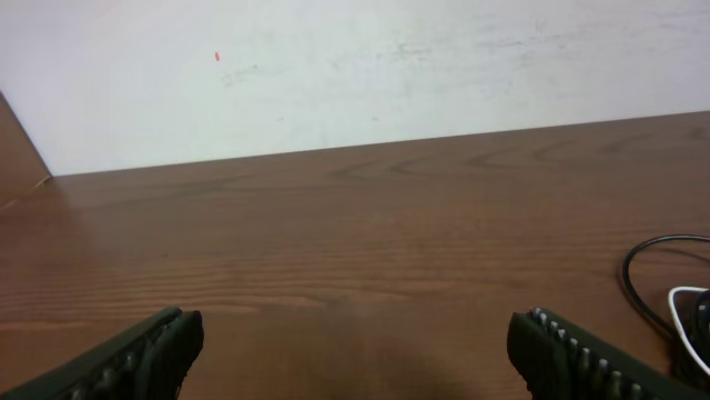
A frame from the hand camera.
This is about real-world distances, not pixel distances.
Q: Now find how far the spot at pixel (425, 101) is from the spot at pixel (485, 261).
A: 31.8 centimetres.
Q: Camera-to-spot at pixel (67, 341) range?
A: 31.4 centimetres.
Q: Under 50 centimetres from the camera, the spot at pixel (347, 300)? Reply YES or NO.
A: YES.
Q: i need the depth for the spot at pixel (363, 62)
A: 54.6 centimetres.
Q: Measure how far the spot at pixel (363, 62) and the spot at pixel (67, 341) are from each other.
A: 48.4 centimetres.
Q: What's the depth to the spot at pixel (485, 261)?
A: 34.8 centimetres.
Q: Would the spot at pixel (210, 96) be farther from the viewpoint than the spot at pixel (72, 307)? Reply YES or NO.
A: YES.
